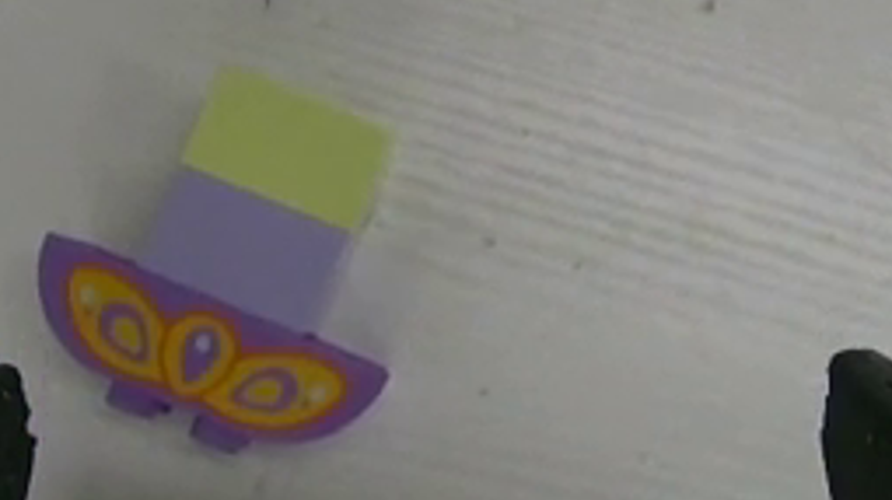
In the image, does the green brick at <267, 138> appear up or down from the purple brick at <222, 236>? up
Is the width of the purple brick at <222, 236> smaller than 30 millimeters? (Y/N) Y.
Hey, can you tell me if the green brick at <267, 138> is wider than 40 millimeters? (Y/N) N.
